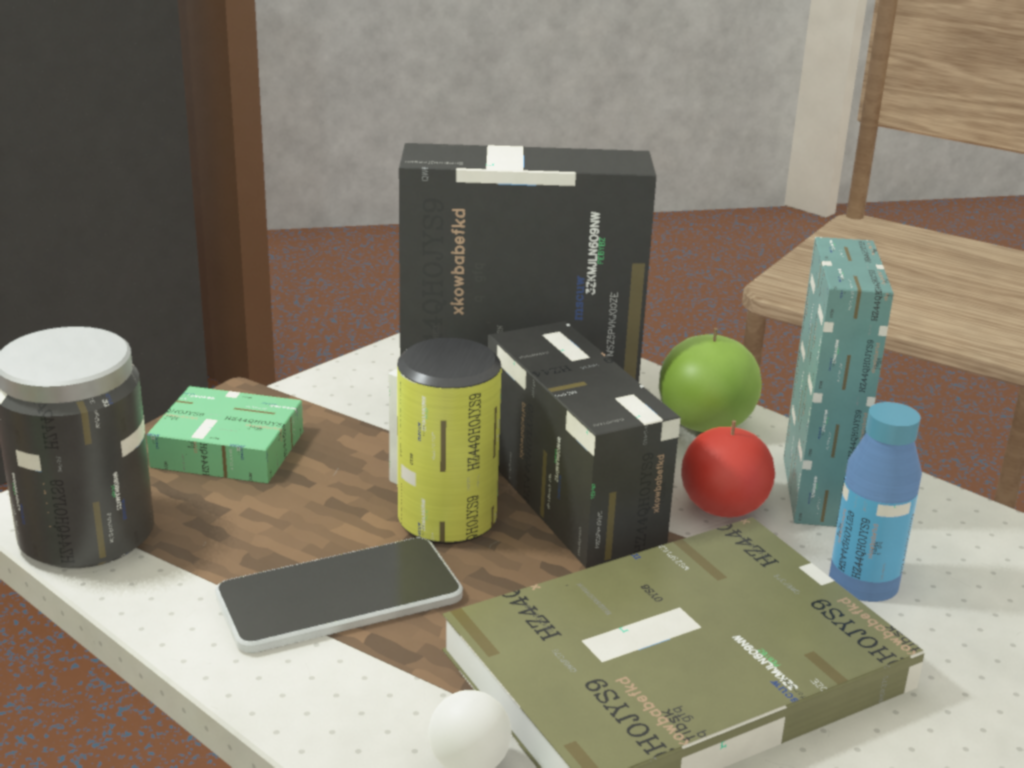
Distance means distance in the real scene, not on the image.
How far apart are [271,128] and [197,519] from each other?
7.959 feet

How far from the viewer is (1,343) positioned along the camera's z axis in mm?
2158

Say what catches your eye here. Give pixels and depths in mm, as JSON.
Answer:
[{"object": "bottle", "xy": [878, 505], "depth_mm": 819}, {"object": "ball", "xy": [469, 731], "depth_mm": 681}]

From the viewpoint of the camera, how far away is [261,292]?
2.47 m

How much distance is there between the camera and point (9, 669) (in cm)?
184.0

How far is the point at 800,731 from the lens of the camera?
73.7 centimetres

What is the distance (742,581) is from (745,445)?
118 mm

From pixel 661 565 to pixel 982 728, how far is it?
20.3 cm

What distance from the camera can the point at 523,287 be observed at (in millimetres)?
978

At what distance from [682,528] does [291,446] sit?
11.40 inches

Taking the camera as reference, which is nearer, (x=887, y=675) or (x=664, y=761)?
(x=664, y=761)

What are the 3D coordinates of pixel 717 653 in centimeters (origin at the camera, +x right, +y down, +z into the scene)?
(11.4, 15.0, 75.8)

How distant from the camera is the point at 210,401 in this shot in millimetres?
995

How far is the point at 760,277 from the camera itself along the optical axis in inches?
76.87

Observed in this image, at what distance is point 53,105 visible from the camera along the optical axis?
208.6 centimetres

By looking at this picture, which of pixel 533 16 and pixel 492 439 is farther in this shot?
pixel 533 16

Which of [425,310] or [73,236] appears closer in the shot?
[425,310]

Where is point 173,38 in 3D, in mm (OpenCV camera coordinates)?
(-548, -559, 2204)
